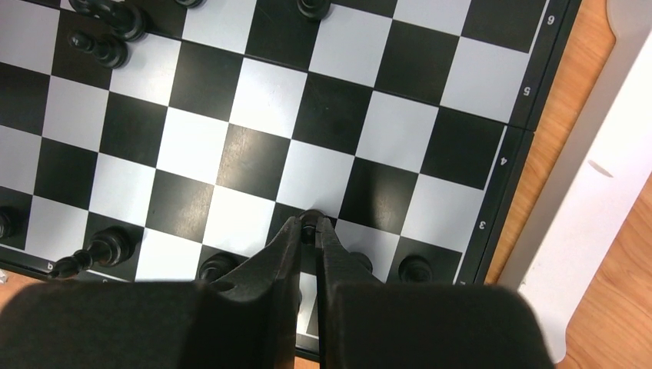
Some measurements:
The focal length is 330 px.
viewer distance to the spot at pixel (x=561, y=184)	15.7 centimetres.
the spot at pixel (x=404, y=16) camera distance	14.9 centimetres.
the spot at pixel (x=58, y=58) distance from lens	16.4 centimetres.
